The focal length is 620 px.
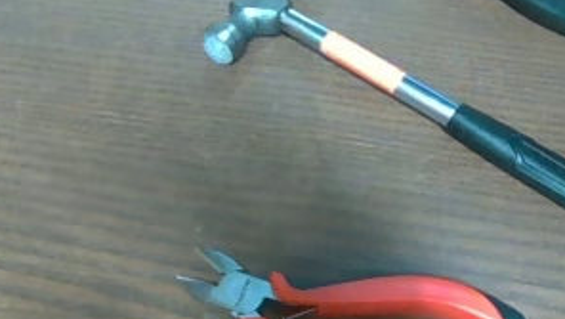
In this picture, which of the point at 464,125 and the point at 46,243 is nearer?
the point at 46,243

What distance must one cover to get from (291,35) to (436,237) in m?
0.103

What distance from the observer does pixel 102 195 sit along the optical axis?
0.221m

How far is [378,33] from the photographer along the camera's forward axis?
0.888 ft

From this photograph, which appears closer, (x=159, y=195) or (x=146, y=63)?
(x=159, y=195)

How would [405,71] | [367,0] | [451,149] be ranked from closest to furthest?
1. [451,149]
2. [405,71]
3. [367,0]

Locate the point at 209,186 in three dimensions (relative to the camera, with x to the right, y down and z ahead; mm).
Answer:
(-27, 10, 225)

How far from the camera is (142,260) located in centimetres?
20.8

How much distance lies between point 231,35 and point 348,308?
0.119 m

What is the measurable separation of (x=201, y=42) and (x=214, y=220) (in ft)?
0.277

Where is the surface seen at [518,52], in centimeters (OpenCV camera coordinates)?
(10.0, -4.5, 26.7)

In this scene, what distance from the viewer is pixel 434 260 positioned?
0.212 metres

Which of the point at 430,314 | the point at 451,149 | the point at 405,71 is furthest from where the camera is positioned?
the point at 405,71

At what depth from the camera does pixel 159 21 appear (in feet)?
0.884

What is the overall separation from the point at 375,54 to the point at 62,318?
16.0 centimetres

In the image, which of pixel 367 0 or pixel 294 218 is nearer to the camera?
pixel 294 218

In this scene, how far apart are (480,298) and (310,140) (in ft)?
0.281

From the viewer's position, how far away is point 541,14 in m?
0.269

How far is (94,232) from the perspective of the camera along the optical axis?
0.698ft

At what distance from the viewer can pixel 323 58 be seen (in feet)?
0.856

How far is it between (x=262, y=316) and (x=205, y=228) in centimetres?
4.2

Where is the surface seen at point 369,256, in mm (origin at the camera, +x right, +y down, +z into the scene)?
(30, 34, 212)

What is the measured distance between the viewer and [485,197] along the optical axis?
227mm
